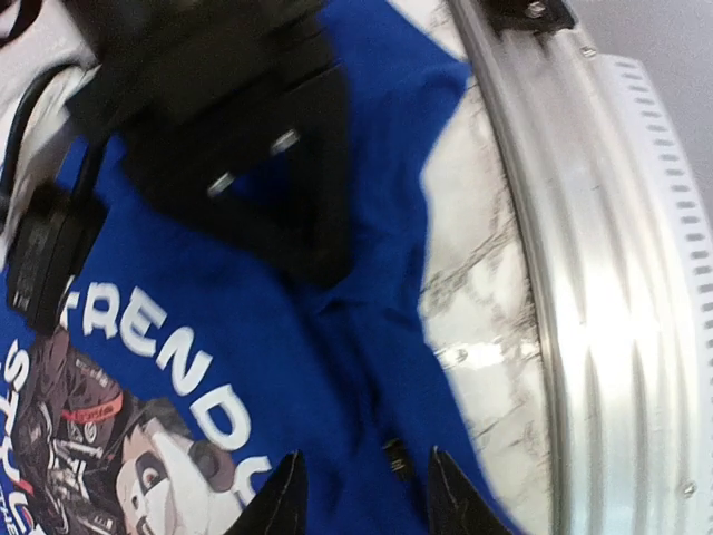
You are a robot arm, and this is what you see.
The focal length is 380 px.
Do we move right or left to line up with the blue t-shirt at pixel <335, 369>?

I'm going with left.

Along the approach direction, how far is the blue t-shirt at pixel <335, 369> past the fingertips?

6.2 centimeters forward.

